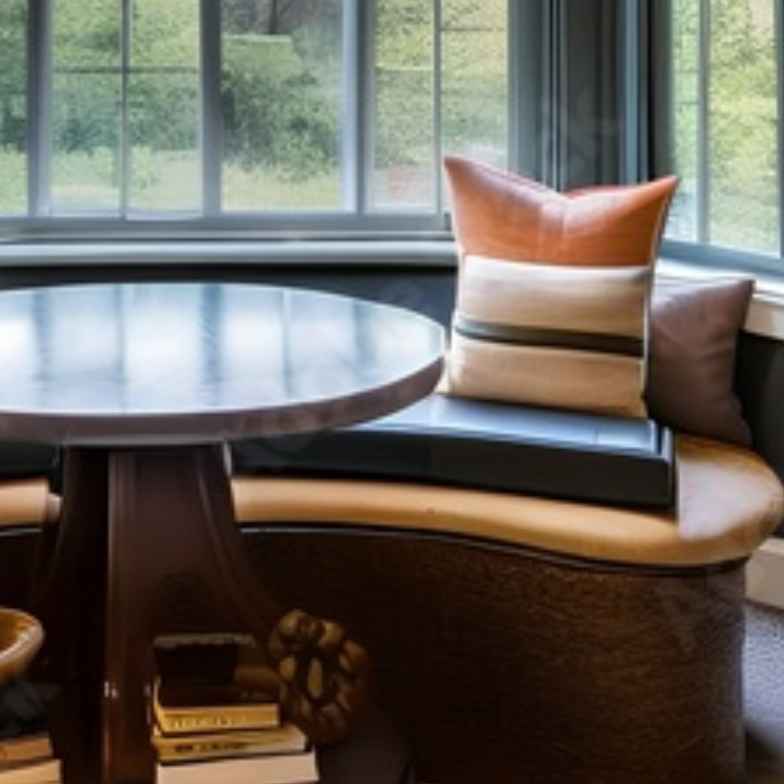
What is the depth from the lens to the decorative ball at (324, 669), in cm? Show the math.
Edge pixels: (315, 615), (316, 746)
Real span parallel to the image plane ≈ 20.4 cm
Span in pixels = √((316 - 315)² + (746 - 615)²) = 131 px
Focal length ≈ 1720 px
Depth = focal length · real span / span in pixels = 1720 · 20.4 / 131 = 267.8 cm
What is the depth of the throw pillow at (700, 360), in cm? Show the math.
Edge pixels: (700, 277), (698, 437)
Real span parallel to the image plane ≈ 33.2 cm
Span in pixels = √((700 - 698)² + (437 - 277)²) = 160 px
Depth = focal length · real span / span in pixels = 1720 · 33.2 / 160 = 356.9 cm
